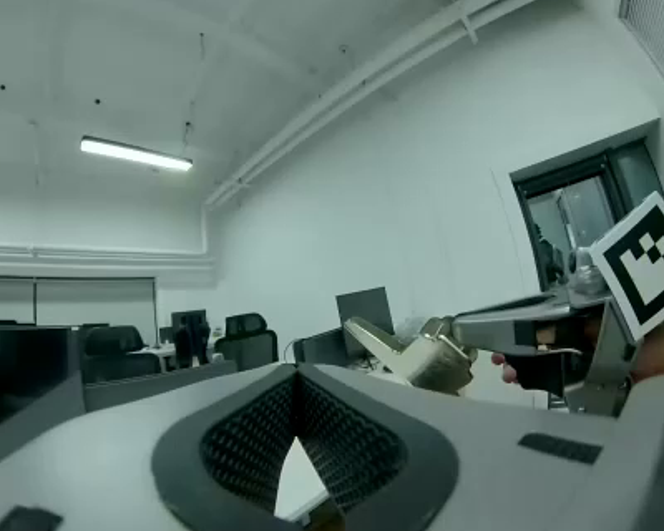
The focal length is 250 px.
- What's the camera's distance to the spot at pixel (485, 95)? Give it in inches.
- 61.6 inches
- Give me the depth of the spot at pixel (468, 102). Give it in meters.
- 1.652 meters
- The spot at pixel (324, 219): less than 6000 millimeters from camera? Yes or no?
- yes
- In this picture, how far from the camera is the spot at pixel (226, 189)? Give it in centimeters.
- 322.2 centimeters
